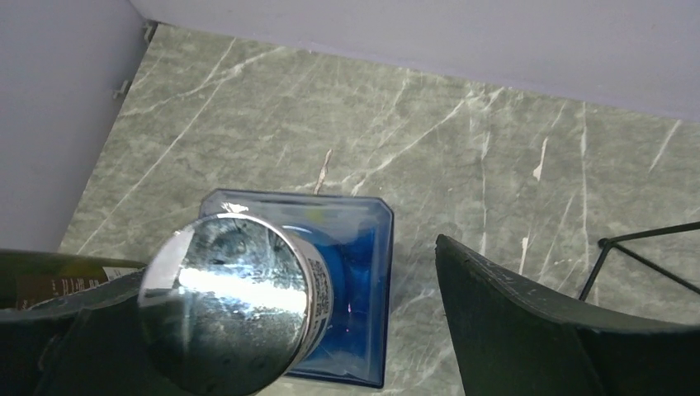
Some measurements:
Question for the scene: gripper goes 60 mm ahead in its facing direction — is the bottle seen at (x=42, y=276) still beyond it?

No

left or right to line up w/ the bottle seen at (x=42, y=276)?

Left

